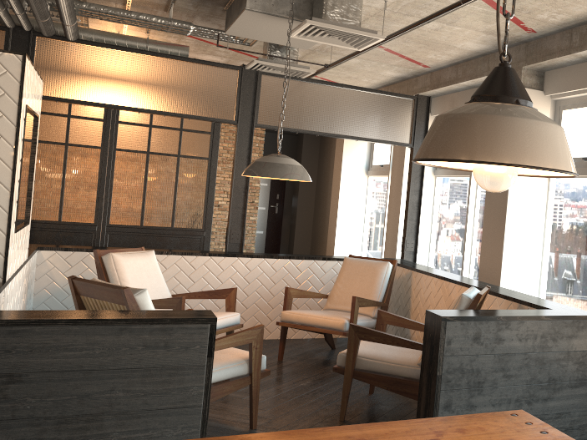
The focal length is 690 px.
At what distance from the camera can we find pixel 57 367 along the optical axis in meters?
3.56

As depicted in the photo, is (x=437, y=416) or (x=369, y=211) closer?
(x=437, y=416)

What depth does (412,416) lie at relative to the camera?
4.79 metres

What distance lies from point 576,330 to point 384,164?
289 inches

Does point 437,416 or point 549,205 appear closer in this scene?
point 437,416

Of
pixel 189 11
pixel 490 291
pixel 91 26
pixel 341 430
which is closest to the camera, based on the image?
pixel 341 430

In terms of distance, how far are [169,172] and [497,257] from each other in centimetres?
405

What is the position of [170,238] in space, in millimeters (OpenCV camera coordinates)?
(-1311, 206, 8846)

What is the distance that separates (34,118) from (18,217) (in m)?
0.81

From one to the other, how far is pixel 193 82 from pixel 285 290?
260 cm

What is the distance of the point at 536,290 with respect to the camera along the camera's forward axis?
6592mm

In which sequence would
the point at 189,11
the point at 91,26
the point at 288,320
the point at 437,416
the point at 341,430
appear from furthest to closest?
the point at 91,26 > the point at 189,11 > the point at 288,320 > the point at 437,416 > the point at 341,430

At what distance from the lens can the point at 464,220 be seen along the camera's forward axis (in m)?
8.38

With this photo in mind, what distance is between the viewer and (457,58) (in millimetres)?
7567

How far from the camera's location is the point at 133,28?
8575mm

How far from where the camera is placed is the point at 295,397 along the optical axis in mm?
5254

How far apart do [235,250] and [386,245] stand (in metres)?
2.41

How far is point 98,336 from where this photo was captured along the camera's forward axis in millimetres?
3583

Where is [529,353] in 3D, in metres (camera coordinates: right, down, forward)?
(1.41, 0.84, 4.11)

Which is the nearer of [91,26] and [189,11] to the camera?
[189,11]

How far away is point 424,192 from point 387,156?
2.19 m

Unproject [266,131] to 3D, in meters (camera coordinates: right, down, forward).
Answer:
(-0.49, -1.82, 15.21)

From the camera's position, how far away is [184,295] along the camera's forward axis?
6.36 m
